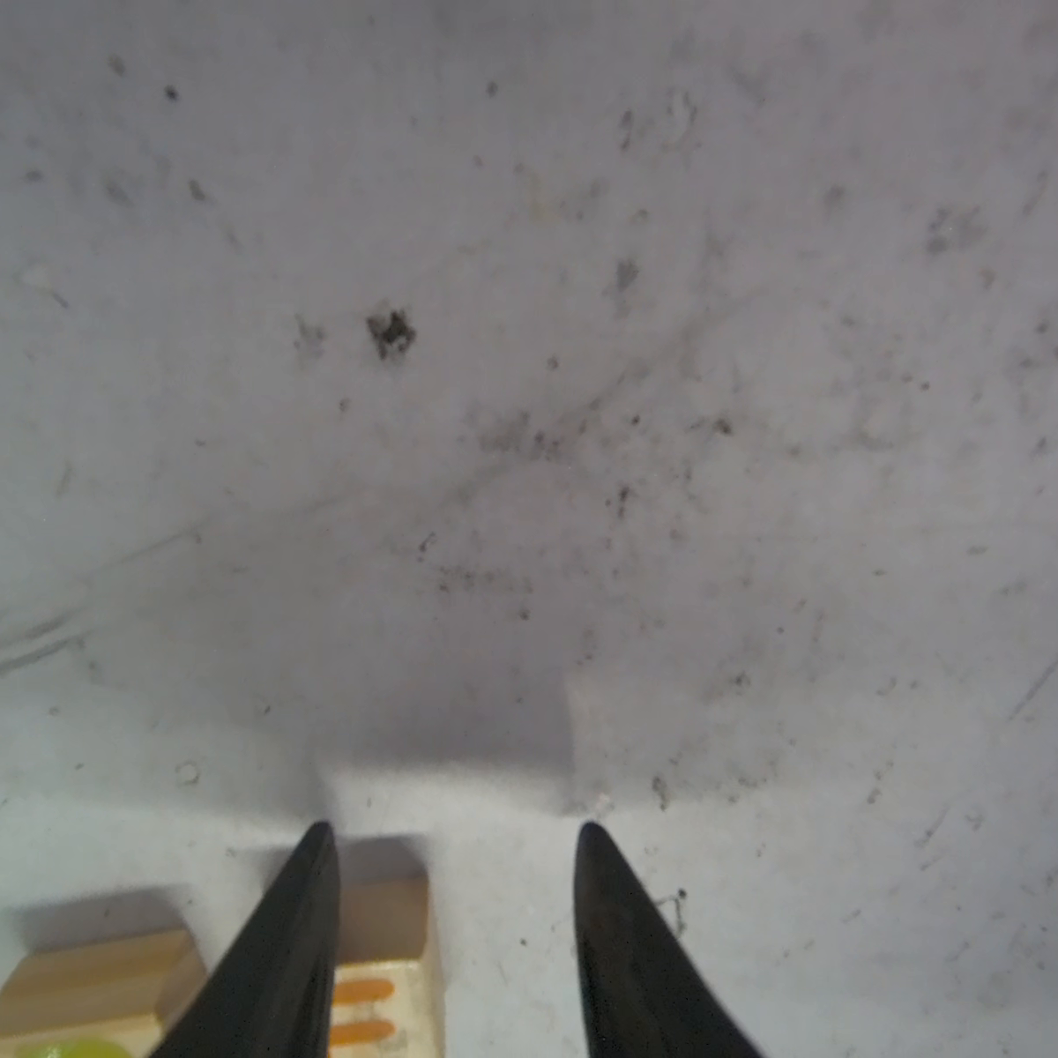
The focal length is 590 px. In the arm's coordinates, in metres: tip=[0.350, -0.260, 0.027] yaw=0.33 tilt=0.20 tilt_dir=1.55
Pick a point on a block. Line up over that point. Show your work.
Block: pixel (93, 1001)
Going straight down, the gripper lands at: (461, 819)
Gap right in the picture ~ -0.062 m
Gap up in the picture ~ -0.022 m
Picture right, in the arm's axes = (cos(yaw), sin(yaw)) = (cos(0.33), sin(0.33)) = (0.946, 0.324)
Picture up, in the arm's axes = (-sin(yaw), cos(yaw)) = (-0.324, 0.946)
Move = gap right * picture right + gap up * picture up = -0.062 * (0.946, 0.324) + (-0.022) * (-0.324, 0.946) = (-0.052, -0.041) m
Goal = tip + move = (0.350, -0.260) + (-0.052, -0.041) = (0.298, -0.301) m
Length of the move = sqrt((-0.052)**2 + (-0.041)**2) = 0.066 m
Lined up already (within 0.02 m)? 0.066 >= 0.02, so no
